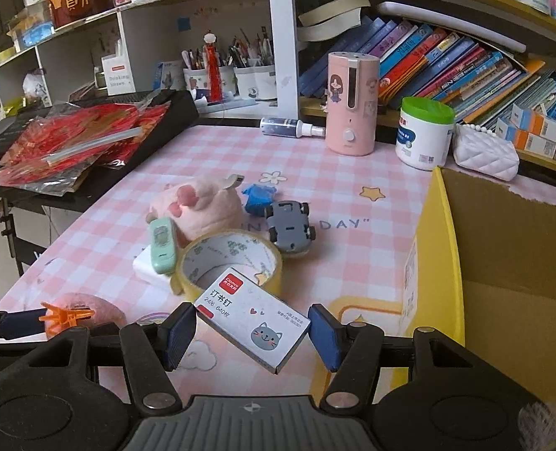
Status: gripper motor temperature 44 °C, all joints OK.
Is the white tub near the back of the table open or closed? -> It is closed.
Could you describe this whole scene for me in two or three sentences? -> A cluttered tabletop with a patterned pink covering holds a pile of odds and ends, including a roll of tape, a plush toy and a small box with a cat picture on it. Black gripper parts reach in from the bottom of the view, and a large yellow box stands on the right. Behind the table are cups of pens and brushes, a pink cylinder and shelves packed with books.
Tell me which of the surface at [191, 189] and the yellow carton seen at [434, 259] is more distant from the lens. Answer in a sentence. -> The surface at [191, 189], it's more distant.
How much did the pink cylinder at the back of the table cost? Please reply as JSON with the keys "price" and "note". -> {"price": null, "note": "The photo doesn't show what the pink cylinder cost."}
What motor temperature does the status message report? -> 44 °C
